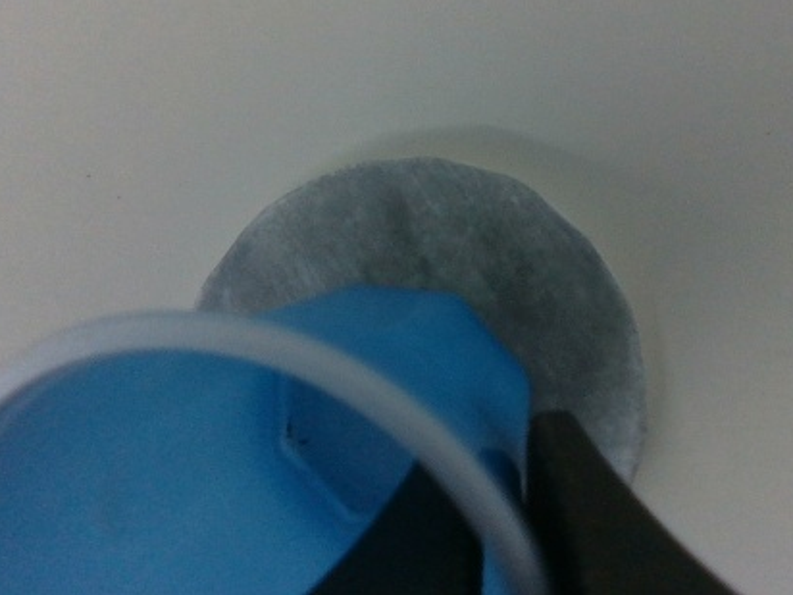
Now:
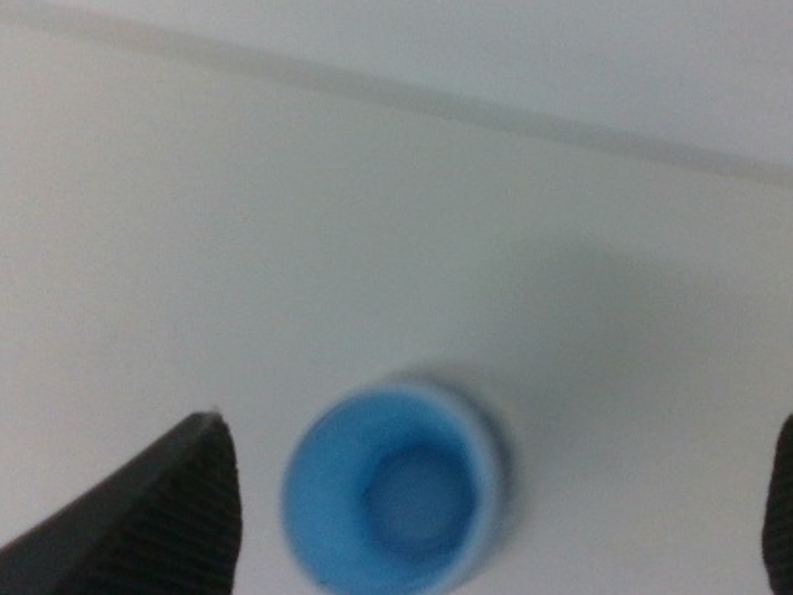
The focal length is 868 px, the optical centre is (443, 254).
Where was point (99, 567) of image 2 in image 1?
on the gripper
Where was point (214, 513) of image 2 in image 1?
on the gripper
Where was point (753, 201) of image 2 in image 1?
out of view
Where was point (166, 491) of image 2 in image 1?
on the gripper
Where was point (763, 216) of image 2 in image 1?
out of view
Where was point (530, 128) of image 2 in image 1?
out of view
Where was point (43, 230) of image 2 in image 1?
out of view
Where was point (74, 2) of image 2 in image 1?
out of view
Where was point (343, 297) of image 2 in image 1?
out of view
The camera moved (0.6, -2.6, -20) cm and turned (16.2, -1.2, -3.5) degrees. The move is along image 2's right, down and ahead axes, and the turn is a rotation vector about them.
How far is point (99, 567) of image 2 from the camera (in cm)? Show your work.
Same point in image 1: it moves with the camera, so can't triangulate
Depth by eye ≈ 8.0 cm
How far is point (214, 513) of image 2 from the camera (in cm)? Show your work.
Same point in image 1: it moves with the camera, so can't triangulate
Depth by eye ≈ 10.9 cm
